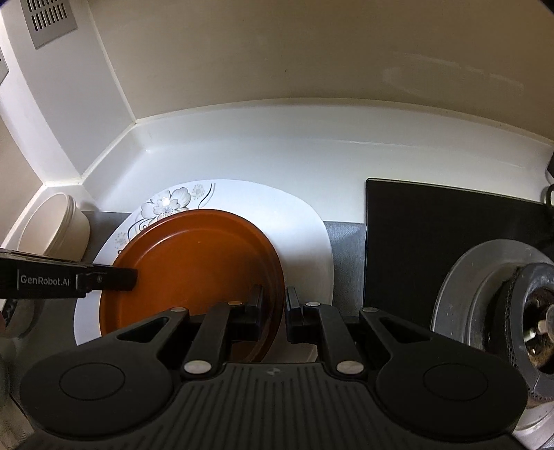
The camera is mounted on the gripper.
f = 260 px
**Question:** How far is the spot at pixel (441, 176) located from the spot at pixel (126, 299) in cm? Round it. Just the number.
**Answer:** 34

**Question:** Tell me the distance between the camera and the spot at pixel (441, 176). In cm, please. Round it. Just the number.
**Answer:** 26

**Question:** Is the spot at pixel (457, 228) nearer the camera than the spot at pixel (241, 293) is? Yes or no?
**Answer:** no

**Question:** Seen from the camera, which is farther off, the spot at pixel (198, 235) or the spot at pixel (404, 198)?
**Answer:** spot at pixel (404, 198)

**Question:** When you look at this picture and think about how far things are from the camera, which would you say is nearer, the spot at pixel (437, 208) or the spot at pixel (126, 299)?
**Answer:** spot at pixel (126, 299)

